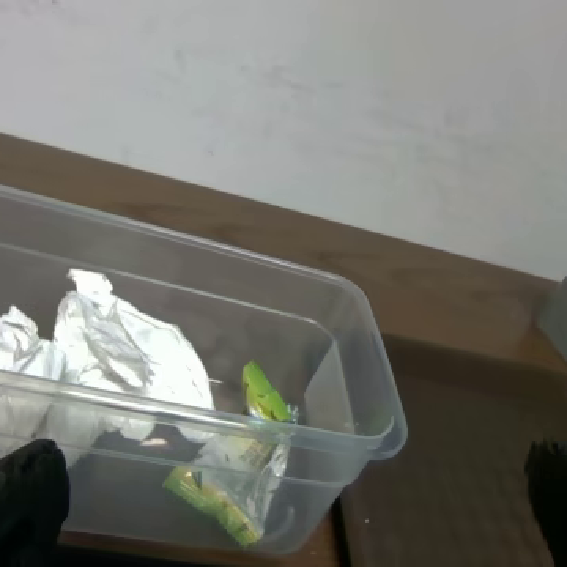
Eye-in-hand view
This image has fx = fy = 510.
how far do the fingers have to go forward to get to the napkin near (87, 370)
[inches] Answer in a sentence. For the fingertips to be even with the napkin near (87, 370), the arm must advance 5.3 inches.
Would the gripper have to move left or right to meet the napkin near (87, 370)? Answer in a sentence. Aligning the TCP with the napkin near (87, 370) requires a shift to the left.
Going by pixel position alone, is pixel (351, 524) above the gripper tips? No.
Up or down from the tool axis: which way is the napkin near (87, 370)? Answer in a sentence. For pointing at the napkin near (87, 370), the required vertical shift in the gripper's own frame is down.
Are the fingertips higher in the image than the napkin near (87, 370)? No.
